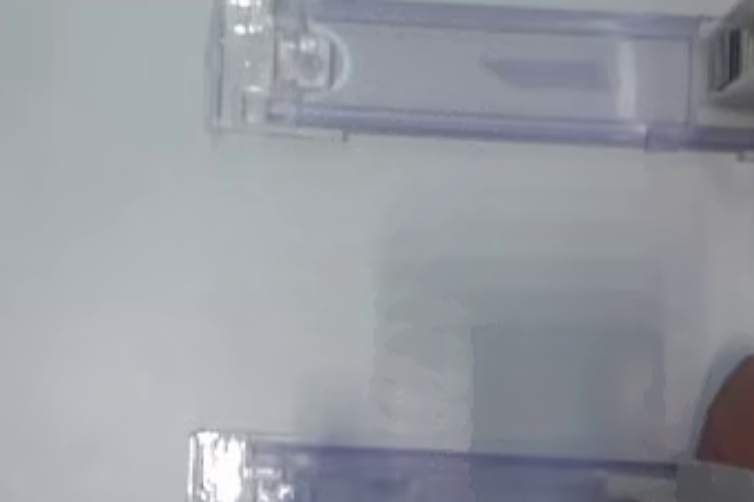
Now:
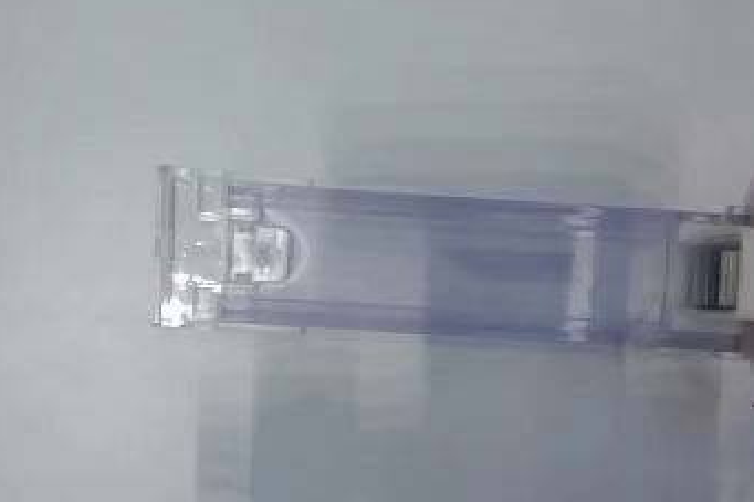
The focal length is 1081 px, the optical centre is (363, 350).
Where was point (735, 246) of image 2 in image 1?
[751, 19]
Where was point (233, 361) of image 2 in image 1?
[277, 168]
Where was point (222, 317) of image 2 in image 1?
[269, 122]
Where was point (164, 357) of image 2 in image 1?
[213, 164]
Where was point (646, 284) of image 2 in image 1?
[672, 90]
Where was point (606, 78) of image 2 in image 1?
out of view
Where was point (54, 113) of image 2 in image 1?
out of view
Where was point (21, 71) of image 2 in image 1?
out of view
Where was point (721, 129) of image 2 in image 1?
out of view
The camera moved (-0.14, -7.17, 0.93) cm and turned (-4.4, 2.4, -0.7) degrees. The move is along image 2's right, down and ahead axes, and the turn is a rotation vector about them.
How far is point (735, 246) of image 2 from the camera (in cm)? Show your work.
Match in image 1: (751, 19)
Lens distortion: small
With the camera's turn undone = (751, 19) rotated by (4.4, -2.4, 0.7) degrees = (715, -64)
Disparity in y = -64 − 246 = -310 px
Pixels from centre = -64 − 350 = -414 px
Depth = (focal length × move down − pixels from centre × move ahead) / disparity = (1081 × (-7.17) − (-414) × 0.93) / (-310) = (-7750.77 − (-385.02)) / (-310) = -7365.75 / (-310) = 23.8 cm
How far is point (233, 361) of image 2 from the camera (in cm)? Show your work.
Match in image 1: (277, 168)
Lens distortion: small
With the camera's turn undone = (277, 168) rotated by (4.4, -2.4, 0.7) degrees = (232, 79)
Disparity in y = 79 − 361 = -282 px
Pixels from centre = 79 − 350 = -271 px
Depth = (focal length × move down − pixels from centre × move ahead) / disparity = (1081 × (-7.17) − (-271) × 0.93) / (-282) = (-7750.77 − (-252.03)) / (-282) = -7498.74 / (-282) = 26.6 cm
